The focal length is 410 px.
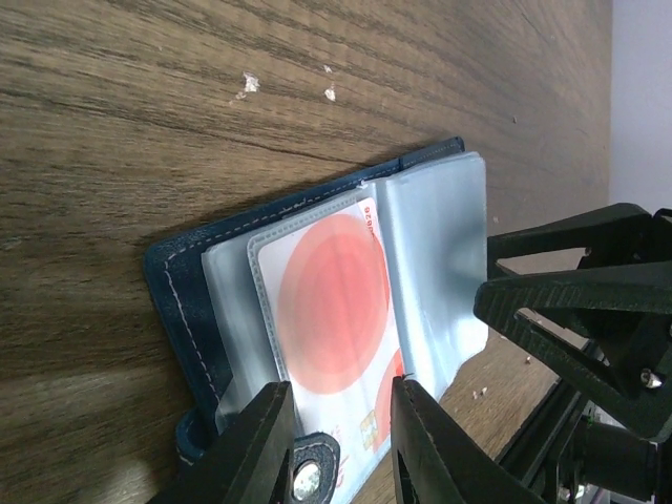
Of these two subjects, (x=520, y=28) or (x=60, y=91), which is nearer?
(x=60, y=91)

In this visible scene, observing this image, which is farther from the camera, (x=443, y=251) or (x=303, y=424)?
(x=443, y=251)

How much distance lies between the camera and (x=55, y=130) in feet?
0.252

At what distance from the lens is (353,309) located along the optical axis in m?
0.129

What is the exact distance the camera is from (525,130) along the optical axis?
29.6cm

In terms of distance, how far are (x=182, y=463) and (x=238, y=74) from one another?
0.097 metres

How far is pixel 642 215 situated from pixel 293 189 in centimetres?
15.5

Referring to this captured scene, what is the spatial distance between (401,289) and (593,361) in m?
0.081

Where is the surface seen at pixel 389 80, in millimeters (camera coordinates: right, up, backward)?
(19, 69, -161)

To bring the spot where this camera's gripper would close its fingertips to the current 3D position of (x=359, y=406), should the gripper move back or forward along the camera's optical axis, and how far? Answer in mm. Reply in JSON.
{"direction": "forward", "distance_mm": 40}

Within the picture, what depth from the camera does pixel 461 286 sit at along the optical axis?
181 mm

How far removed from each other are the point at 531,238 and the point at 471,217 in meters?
0.033

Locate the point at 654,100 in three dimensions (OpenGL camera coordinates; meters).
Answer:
(0.473, 0.234, -0.612)

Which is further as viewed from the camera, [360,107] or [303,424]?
[360,107]

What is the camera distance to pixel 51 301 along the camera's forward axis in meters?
0.077

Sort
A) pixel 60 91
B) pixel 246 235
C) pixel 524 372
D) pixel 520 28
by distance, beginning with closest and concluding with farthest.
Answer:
1. pixel 60 91
2. pixel 246 235
3. pixel 520 28
4. pixel 524 372

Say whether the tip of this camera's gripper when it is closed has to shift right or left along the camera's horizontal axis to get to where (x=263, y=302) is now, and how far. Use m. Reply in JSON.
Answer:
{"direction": "left", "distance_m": 0.020}

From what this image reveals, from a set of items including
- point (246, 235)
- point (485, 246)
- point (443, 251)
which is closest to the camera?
point (246, 235)

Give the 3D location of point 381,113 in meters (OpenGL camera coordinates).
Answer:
(0.016, 0.054, -0.158)

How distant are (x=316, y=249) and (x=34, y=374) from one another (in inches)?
2.68

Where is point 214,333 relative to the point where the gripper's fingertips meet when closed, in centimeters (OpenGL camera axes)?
(-3.0, 1.6, -0.2)

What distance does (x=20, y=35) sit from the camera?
2.86 inches

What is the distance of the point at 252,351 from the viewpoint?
0.102 m

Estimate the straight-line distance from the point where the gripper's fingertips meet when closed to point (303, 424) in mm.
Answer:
26

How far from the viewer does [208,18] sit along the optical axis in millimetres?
101

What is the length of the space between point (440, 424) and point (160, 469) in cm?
6.7

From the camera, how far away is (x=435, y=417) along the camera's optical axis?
0.072 meters
